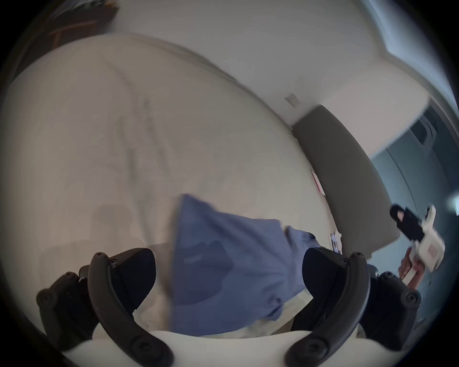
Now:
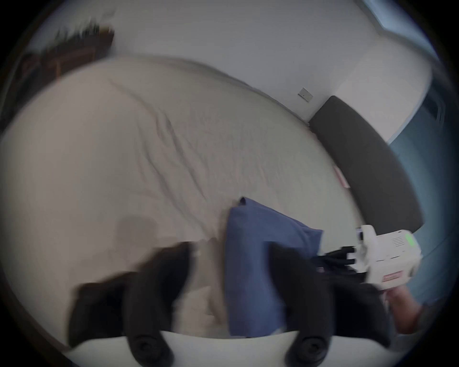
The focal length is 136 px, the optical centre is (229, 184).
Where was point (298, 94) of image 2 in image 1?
[285, 97]
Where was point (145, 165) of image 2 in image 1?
[113, 144]
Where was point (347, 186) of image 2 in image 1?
[323, 193]
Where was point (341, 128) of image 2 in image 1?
[324, 136]
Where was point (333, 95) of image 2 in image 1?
[320, 105]
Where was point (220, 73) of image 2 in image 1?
[211, 67]
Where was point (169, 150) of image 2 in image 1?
[139, 132]
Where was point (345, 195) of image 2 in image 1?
[321, 201]
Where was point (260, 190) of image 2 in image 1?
[227, 182]
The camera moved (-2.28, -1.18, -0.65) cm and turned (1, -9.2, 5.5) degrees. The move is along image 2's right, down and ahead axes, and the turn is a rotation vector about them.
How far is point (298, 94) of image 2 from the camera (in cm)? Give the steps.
Same point in image 1: (285, 97)
Lens distortion: too large to triangulate
Depth by eye: about 108.6 cm
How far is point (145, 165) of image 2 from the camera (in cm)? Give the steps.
Same point in image 1: (113, 144)
Lens distortion: too large to triangulate
Depth by eye: about 17.8 cm
